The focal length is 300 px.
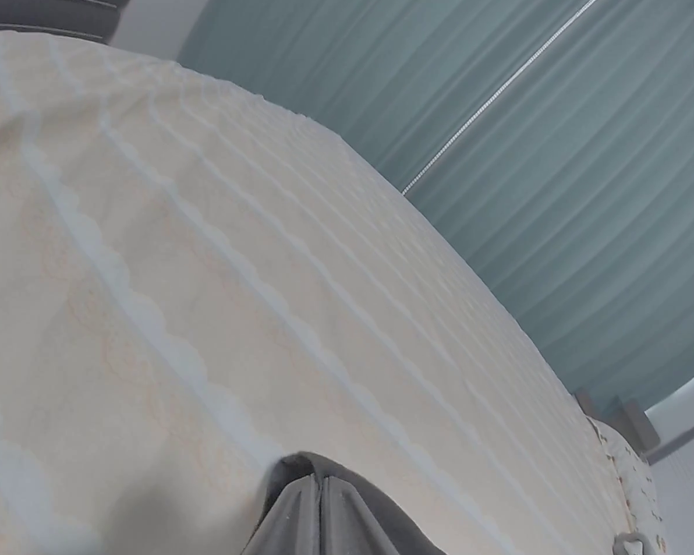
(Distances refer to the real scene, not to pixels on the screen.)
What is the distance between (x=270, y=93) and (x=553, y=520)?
6.059ft

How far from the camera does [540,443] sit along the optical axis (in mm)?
364

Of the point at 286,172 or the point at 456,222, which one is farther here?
the point at 456,222

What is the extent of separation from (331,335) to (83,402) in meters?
0.150

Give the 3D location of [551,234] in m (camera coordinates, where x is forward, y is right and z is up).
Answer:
(1.209, 0.893, 0.211)

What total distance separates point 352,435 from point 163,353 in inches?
4.17

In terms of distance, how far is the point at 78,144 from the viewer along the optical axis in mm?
159

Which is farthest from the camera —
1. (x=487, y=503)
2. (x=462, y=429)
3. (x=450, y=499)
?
(x=462, y=429)

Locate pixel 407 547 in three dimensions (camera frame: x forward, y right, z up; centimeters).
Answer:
(5.3, 1.6, -6.2)

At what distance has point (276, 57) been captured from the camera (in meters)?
1.401

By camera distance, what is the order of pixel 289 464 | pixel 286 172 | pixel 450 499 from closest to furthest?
pixel 289 464, pixel 450 499, pixel 286 172

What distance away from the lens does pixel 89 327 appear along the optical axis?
9.4cm

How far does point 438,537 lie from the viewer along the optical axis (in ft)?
0.438

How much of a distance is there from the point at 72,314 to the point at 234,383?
0.076 metres

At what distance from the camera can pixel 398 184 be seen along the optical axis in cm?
137.4

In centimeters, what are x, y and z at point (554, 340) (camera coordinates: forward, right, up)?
(129.6, 101.2, -26.8)

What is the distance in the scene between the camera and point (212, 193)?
0.743 ft

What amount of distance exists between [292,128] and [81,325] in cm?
65.1

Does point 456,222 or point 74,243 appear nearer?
point 74,243

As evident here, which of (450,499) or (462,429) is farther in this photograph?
(462,429)

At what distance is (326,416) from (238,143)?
0.338m

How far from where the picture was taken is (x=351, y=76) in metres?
1.319

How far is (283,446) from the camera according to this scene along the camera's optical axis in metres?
0.118
